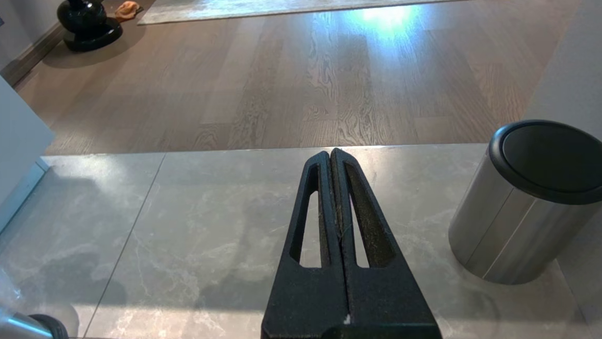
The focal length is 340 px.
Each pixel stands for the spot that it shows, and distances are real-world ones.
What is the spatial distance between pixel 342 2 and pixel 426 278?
1372mm

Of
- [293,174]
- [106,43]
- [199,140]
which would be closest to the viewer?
[293,174]

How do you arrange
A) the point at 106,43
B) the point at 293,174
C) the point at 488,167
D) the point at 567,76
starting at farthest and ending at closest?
the point at 106,43 → the point at 293,174 → the point at 567,76 → the point at 488,167

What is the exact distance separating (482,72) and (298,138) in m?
0.697

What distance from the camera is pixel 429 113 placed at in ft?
3.467

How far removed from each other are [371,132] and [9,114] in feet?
3.292

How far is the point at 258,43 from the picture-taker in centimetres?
145.9

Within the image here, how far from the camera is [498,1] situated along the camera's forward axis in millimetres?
1484

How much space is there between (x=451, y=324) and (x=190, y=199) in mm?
706

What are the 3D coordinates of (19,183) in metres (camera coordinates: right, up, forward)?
(-0.801, -0.039, 0.946)

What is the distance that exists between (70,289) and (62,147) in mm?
563

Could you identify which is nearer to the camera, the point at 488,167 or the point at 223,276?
the point at 488,167

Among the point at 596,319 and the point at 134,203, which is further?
the point at 134,203

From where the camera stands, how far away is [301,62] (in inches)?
52.07

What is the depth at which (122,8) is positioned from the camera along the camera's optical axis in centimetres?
176.6

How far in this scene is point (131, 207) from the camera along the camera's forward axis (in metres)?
0.939

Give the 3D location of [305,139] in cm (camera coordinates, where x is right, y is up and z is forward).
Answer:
(1.3, 9.0, 103.8)

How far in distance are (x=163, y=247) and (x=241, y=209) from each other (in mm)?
215

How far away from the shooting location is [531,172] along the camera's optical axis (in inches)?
21.22

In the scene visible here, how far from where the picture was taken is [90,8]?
61.22 inches

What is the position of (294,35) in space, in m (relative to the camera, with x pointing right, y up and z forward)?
(-0.027, 0.582, 1.467)

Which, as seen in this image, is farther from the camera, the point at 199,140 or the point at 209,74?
the point at 209,74

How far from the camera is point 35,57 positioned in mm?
1577
